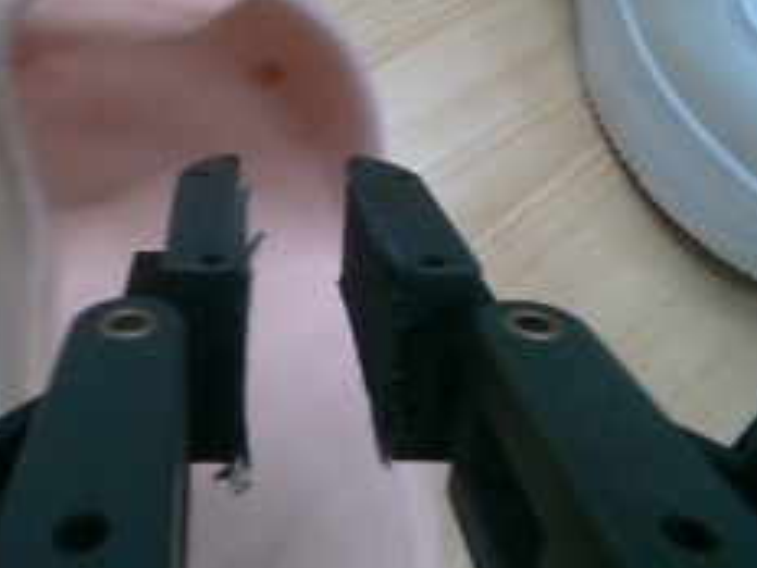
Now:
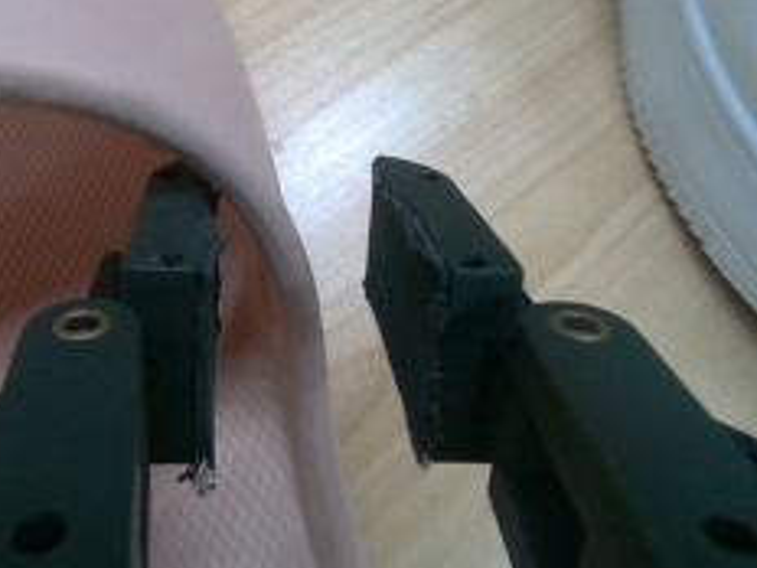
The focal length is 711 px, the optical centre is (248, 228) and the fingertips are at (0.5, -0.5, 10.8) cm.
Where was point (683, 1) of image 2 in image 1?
[621, 8]
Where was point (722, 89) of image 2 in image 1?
[648, 64]
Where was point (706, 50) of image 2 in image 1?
[637, 39]
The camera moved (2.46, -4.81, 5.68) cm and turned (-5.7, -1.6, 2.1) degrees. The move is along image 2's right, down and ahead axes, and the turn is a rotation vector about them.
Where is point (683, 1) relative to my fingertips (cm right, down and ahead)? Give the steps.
Same point in image 1: (621, 8)
Lens distortion: small
Corrected for the turn = (621, 8) rotated by (5.7, 1.6, -2.1) degrees = (652, -91)
Parallax in y = -91 - 1 = -92 px
Pixels from centre = -91 - 228 = -319 px
Depth = (focal length * move down - pixels from centre * move ahead) / parallax = (711 * (-4.81) - (-319) * 5.68) / (-92) = (-3419.91 - (-1811.92)) / (-92) = -1607.99 / (-92) = 17.5 cm
Right of the camera = (x - centre x) * depth / focal length = (683 - 248) * 17.5 / 711 = 10.7 cm
Down from the camera = (y - centre y) * depth / focal length = (1 - 228) * 17.5 / 711 = -5.6 cm
Offset = (right, down, depth) - fingertips = (10.7, -5.6, 17.5) - (0.5, -0.5, 10.8) = (10.2, -5.1, 6.7) cm
Between the fingers? no
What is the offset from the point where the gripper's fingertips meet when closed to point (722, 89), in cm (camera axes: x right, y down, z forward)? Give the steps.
Same point in image 1: (648, 64)
Lens distortion: small
Corrected for the turn = (648, 64) rotated by (5.7, 1.6, -2.1) degrees = (679, -32)
Parallax in y = -32 - 89 = -121 px
Pixels from centre = -32 - 228 = -260 px
Depth = (focal length * move down - pixels from centre * move ahead) / parallax = (711 * (-4.81) - (-260) * 5.68) / (-121) = (-3419.91 - (-1476.8)) / (-121) = -1943.11 / (-121) = 16.1 cm
Right of the camera: about 10.9 cm
Down from the camera: about -3.2 cm
Offset = (right, down, depth) - fingertips = (10.9, -3.2, 16.1) - (0.5, -0.5, 10.8) = (10.4, -2.7, 5.3) cm
Between the fingers? no
